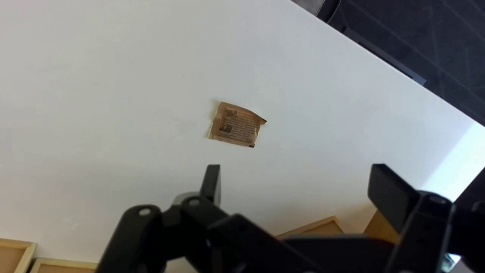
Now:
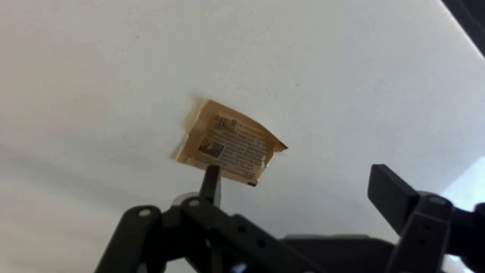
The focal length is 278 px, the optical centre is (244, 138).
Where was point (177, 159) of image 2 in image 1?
[208, 137]
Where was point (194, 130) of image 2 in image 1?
[215, 119]
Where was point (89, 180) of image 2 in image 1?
[163, 155]
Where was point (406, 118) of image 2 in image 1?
[334, 94]
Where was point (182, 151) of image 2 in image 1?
[210, 132]
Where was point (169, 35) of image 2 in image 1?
[197, 73]
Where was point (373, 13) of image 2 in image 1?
[298, 43]
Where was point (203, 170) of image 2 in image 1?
[223, 141]
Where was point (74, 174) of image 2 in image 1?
[156, 152]
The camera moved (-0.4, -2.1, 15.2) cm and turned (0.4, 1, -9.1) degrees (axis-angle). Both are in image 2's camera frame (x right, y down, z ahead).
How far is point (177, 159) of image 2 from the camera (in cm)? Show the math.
Match in image 1: (208, 137)
Lens distortion: small
With the camera's turn undone = (208, 137) rotated by (-0.4, -1, 9.1) degrees = (204, 133)
Parallax in x = 204 - 177 = 27 px
Pixels from centre = 204 - 244 = -40 px
Depth = (focal length * move right - pixels from centre * move ahead) / parallax = (278 * (-0.4) - (-40) * 15.2) / 27 = (-111.2 - (-608)) / 27 = 496.8 / 27 = 18.4 cm
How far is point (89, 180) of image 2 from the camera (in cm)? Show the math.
Match in image 1: (163, 155)
Lens distortion: small
With the camera's turn undone = (163, 155) rotated by (-0.4, -1, 9.1) degrees = (156, 144)
Parallax in x = 156 - 89 = 67 px
Pixels from centre = 156 - 244 = -88 px
Depth = (focal length * move right - pixels from centre * move ahead) / parallax = (278 * (-0.4) - (-88) * 15.2) / 67 = (-111.2 - (-1337.6)) / 67 = 1226.4 / 67 = 18.3 cm
